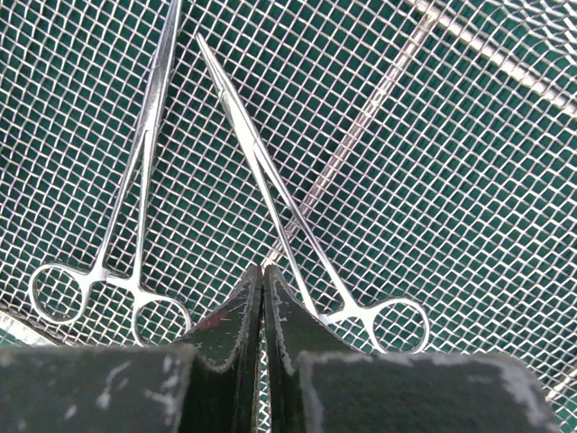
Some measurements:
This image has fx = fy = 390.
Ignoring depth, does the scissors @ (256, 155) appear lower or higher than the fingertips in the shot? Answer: Higher
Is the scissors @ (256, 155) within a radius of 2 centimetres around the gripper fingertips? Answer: Nope
